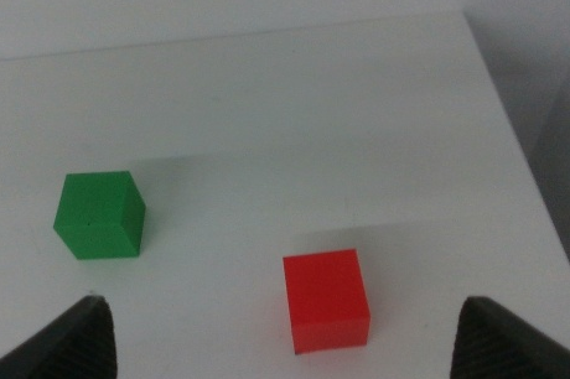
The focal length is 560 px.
> In this frame rotated by 180 degrees, is the red cube at (328, 304) to the right or left of the green cube at (99, 217)?
(1) left
(2) right
(1) left
> If a line-scan sensor read this frame column by column starting from the left edge, which would it capture first, the red cube at (328, 304) or the green cube at (99, 217)?
(1) the red cube
(2) the green cube
(2) the green cube
